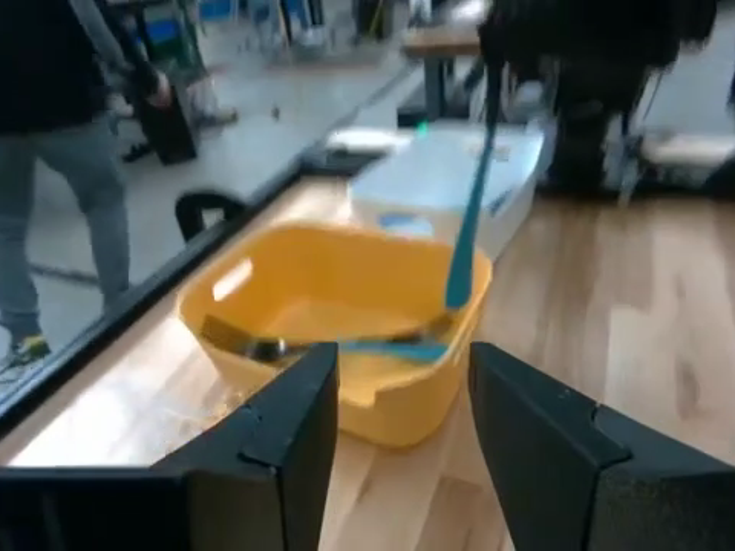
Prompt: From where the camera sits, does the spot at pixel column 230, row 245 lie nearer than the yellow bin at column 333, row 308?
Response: no

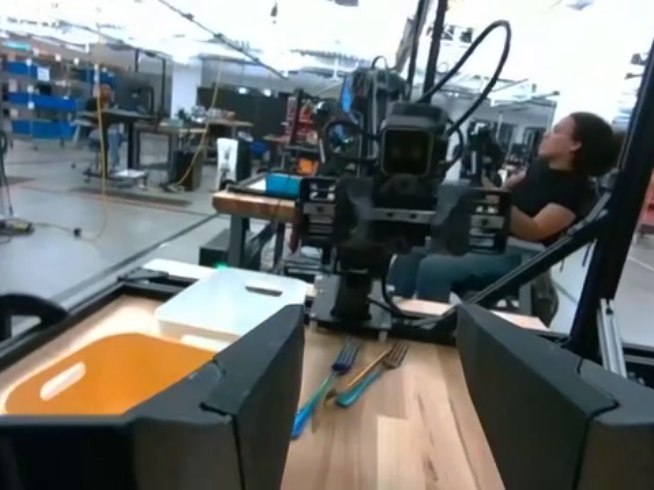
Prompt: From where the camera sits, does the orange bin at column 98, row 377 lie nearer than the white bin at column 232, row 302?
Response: yes

